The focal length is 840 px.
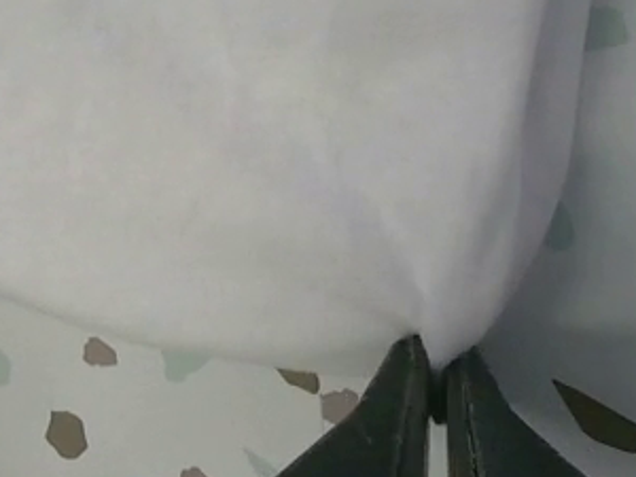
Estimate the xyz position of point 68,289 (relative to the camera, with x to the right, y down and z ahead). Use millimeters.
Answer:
(-47, 10, 170)

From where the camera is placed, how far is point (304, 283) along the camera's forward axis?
14.7 cm

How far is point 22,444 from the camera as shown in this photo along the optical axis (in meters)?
0.223

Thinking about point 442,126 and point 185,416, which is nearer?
point 442,126

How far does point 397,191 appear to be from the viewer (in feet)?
0.433

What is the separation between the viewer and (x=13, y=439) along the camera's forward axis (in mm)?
224

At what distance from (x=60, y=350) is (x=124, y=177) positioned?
0.208ft

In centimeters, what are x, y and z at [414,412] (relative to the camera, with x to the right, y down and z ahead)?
(1.3, 2.3, 10.7)

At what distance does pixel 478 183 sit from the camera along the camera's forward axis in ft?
0.407

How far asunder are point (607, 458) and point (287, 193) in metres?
0.073

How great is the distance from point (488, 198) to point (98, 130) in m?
0.072

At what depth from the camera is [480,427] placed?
0.322 ft

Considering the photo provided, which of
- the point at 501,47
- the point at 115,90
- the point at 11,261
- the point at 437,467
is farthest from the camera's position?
the point at 11,261

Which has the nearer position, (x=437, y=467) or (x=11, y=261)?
(x=437, y=467)

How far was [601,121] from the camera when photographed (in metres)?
0.121

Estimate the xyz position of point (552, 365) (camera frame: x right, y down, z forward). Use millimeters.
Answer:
(41, 22, 140)

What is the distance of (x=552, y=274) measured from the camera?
0.134 metres

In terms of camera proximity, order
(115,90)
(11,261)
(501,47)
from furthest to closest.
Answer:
(11,261) → (115,90) → (501,47)

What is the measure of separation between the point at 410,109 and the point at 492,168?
16mm

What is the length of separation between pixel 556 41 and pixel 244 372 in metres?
0.095

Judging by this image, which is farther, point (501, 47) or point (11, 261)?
point (11, 261)

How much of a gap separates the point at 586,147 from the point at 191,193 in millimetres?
68

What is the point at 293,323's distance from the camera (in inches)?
5.99
